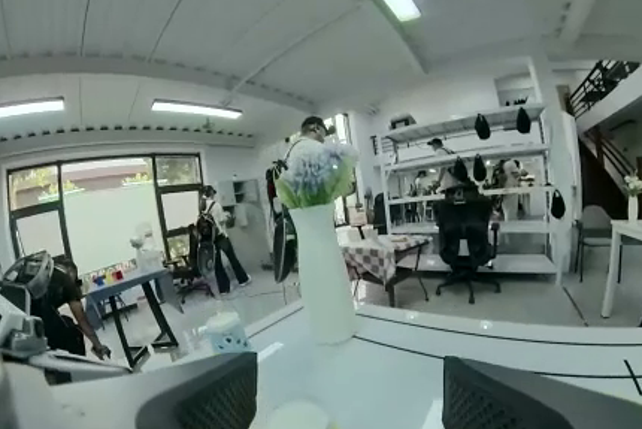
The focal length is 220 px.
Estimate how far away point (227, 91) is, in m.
2.351
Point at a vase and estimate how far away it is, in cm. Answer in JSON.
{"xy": [324, 281], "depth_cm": 37.1}
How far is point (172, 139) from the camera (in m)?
3.273
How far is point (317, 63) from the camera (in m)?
2.424
